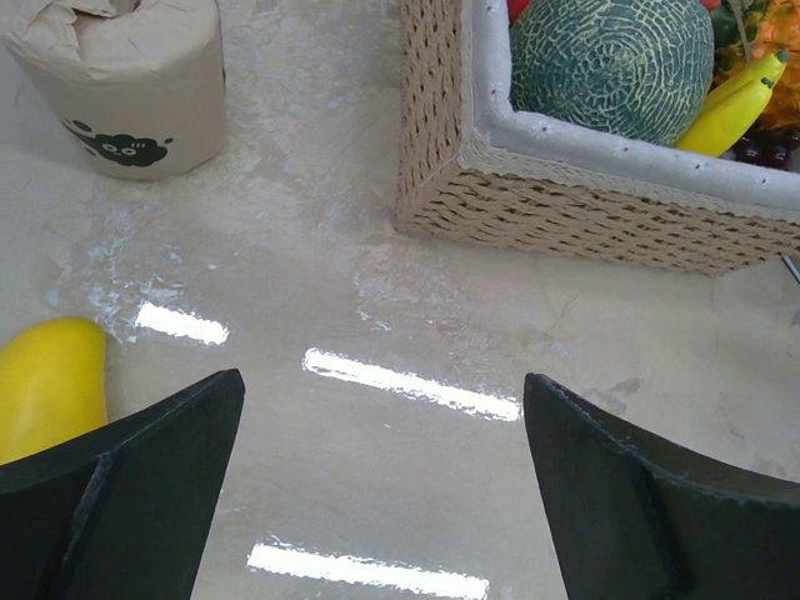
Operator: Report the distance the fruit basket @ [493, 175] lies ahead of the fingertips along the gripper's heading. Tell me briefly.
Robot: 0.170m in the pointing direction.
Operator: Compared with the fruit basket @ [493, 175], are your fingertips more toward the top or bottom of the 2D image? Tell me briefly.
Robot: The fingertips are closer to the bottom edge than the fruit basket @ [493, 175].
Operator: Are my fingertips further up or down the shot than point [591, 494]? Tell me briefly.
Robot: In the shot, the fingertips appear further up.
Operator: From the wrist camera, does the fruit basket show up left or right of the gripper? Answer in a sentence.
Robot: That's right.
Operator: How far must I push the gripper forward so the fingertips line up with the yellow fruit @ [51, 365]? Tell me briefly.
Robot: 0.073m.
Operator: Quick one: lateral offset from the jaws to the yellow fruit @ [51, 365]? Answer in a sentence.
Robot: It comes to 0.188m to the left.
